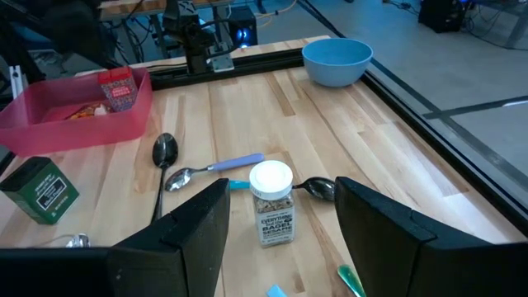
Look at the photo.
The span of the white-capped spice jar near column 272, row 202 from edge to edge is 40 mm.
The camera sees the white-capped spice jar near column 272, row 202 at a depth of 275 mm.
